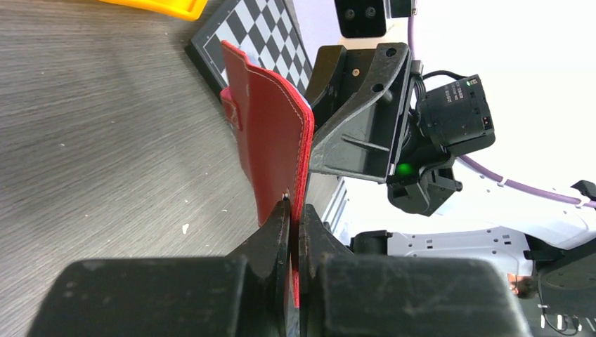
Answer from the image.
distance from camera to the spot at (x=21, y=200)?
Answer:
approximately 7.3 inches
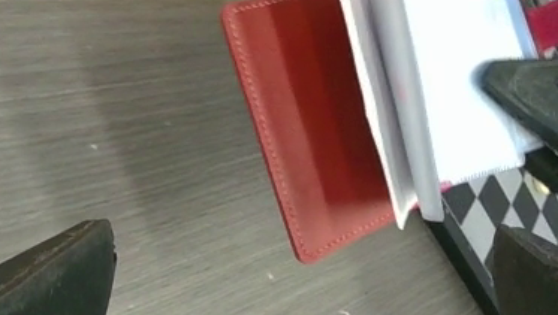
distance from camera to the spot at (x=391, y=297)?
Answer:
approximately 16.9 inches
